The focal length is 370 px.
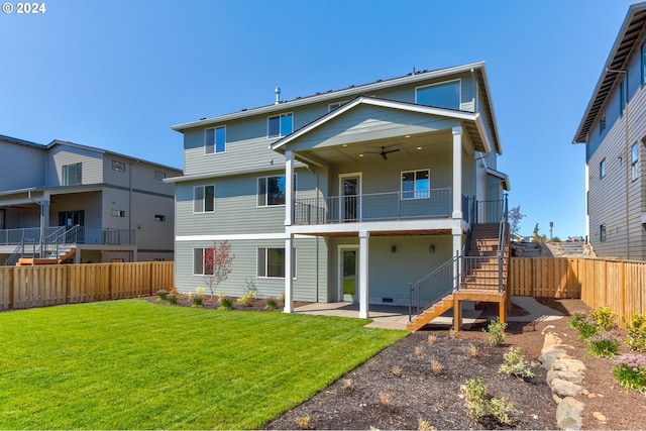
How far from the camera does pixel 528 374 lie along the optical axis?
5770 millimetres

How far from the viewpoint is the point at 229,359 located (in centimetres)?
686

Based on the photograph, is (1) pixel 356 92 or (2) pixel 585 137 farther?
(2) pixel 585 137

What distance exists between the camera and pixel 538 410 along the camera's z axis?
467cm

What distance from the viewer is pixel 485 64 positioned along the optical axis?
12.3 m

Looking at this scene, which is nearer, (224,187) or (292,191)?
(292,191)

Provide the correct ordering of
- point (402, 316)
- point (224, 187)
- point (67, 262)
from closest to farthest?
point (402, 316), point (224, 187), point (67, 262)

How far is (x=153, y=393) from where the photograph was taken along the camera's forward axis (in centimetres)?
523

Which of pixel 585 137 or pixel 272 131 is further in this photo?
pixel 585 137

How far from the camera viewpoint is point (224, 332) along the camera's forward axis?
9.21 m

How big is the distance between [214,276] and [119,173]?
37.2 ft

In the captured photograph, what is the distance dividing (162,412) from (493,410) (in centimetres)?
401

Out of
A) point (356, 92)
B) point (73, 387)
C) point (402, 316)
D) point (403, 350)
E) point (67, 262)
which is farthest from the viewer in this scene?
point (67, 262)

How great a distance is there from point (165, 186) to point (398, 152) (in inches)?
732

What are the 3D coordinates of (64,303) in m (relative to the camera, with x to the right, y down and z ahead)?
(-10.27, 3.48, 14.80)

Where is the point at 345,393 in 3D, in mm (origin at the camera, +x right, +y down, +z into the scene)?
(324, 2532, 5320)

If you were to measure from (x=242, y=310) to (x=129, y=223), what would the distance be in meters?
14.3

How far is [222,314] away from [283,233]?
4.67 metres

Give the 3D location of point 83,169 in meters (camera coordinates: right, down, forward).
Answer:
(-15.10, -2.92, 23.52)

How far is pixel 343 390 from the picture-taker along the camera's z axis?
543cm

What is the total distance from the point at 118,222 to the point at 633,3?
83.4ft

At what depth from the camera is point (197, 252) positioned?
710 inches

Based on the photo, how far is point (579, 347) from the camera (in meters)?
6.70
